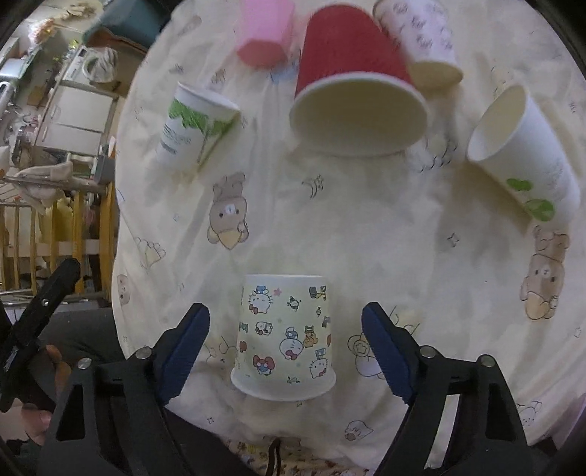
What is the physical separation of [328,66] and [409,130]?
0.208 feet

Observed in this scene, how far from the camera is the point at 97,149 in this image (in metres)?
1.55

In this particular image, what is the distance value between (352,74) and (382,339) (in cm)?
11.9

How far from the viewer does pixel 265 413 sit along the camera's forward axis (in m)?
0.17

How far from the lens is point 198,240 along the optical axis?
22.2cm

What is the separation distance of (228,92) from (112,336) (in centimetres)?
36.4

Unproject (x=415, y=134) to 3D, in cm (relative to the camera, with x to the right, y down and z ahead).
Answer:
(7.8, -6.6, 12.2)

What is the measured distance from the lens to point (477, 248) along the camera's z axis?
12.3cm

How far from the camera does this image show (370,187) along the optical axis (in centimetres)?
15.8

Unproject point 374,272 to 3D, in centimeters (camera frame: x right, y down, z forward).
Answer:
(5.7, 2.4, 15.3)

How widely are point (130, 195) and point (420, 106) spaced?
31.1 cm

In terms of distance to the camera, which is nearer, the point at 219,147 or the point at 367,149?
the point at 367,149

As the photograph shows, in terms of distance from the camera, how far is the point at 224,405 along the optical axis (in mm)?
192

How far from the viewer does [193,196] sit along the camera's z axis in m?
0.23

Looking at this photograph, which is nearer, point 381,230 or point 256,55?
point 381,230

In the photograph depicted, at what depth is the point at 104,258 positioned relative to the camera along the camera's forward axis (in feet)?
3.60

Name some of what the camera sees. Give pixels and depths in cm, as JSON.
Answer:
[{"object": "cartoon-printed paper cup", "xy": [284, 339], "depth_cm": 11.2}]
